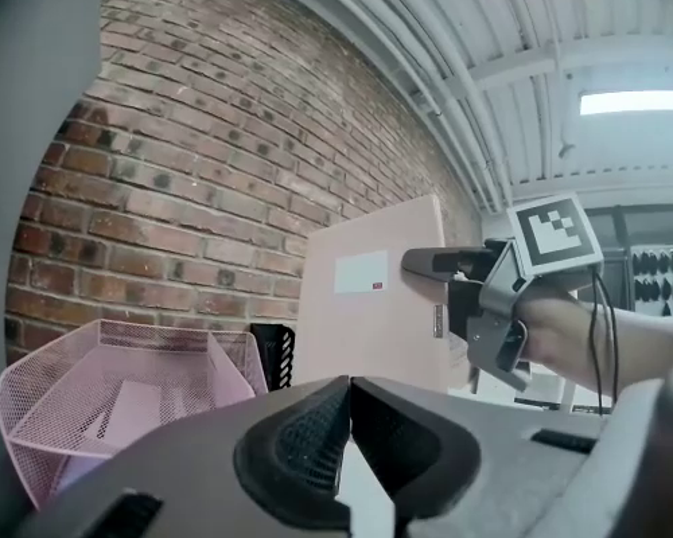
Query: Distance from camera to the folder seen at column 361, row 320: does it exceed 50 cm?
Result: No
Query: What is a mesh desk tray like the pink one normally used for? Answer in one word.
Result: Storage
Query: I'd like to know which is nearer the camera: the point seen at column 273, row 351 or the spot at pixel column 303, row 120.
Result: point seen at column 273, row 351
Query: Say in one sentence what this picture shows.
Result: A hand-held gripper with a square black-and-white marker on it is at a flat, pale pink object with a white label, in front of a brick wall.
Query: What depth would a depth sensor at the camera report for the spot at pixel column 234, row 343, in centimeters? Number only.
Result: 42.0
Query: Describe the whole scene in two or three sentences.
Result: The view is a wide-angle shot from a gripper, whose dark fingers are at the bottom, in an indoor space with a brick wall and a white ceiling with exposed beams and pipes. A pink mesh tray is on the left, and a flat, pale pink object with a white label stands near the middle. On the right, a person's arm is behind another gripper that carries a black-and-white marker.
